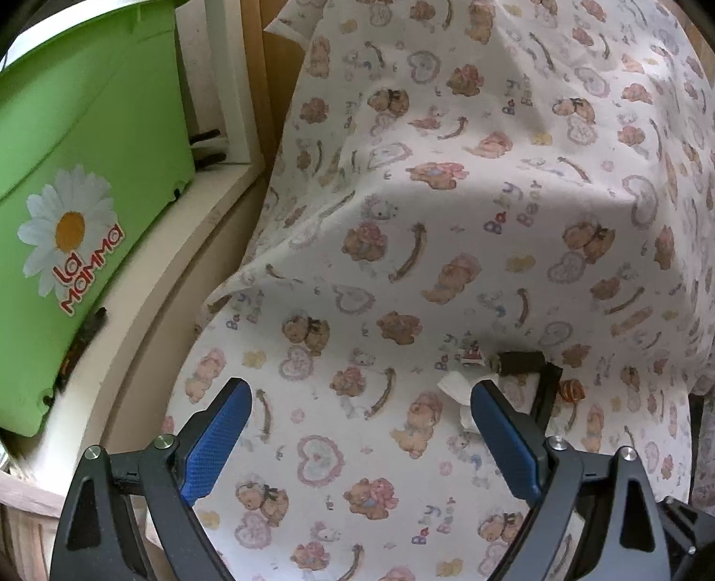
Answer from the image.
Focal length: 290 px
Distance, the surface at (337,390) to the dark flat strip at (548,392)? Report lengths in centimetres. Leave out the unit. 17.2
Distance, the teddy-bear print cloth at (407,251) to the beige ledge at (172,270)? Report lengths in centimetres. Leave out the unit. 23.1
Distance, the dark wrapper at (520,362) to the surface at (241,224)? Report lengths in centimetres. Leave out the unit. 35.9
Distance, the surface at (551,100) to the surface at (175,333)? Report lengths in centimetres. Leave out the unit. 41.3
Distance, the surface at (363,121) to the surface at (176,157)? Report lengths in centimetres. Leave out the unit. 22.5
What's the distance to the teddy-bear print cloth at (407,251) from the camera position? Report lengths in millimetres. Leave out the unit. 159
